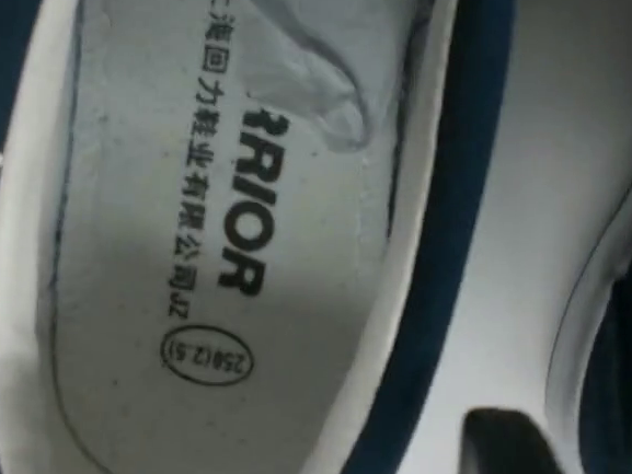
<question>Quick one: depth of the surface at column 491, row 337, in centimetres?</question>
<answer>18.9 cm from the camera.</answer>
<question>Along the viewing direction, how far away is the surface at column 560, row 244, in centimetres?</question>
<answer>Maybe 18.4 cm.</answer>
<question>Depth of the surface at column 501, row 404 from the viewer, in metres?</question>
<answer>0.192 m or so.</answer>
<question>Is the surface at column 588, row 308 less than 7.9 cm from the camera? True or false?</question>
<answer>false</answer>
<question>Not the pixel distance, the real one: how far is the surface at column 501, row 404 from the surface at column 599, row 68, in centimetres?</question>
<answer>I get 6.4 cm.</answer>
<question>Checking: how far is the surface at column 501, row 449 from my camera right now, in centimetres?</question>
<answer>Around 11.0 cm.</answer>
